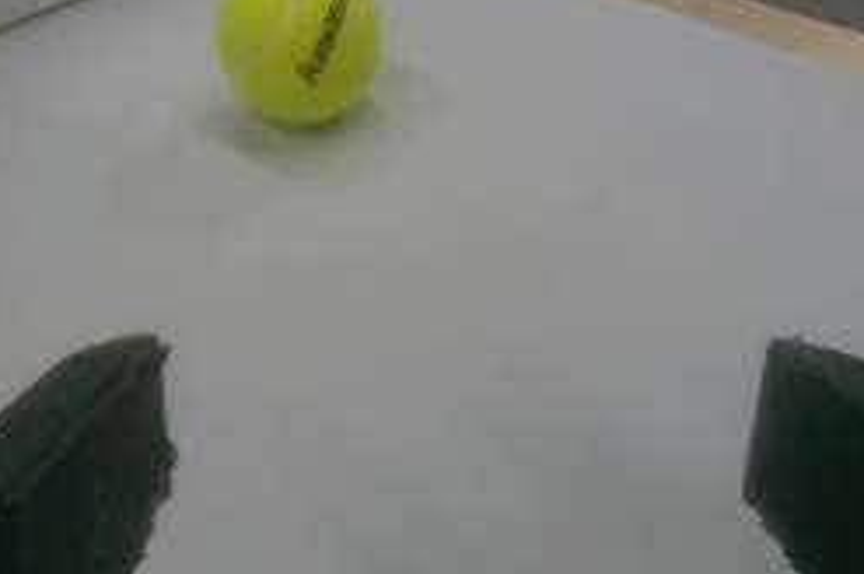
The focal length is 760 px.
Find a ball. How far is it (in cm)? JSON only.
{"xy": [302, 36], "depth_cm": 27.8}
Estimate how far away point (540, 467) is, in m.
0.212
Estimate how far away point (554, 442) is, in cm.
21.7
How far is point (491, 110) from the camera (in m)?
0.334
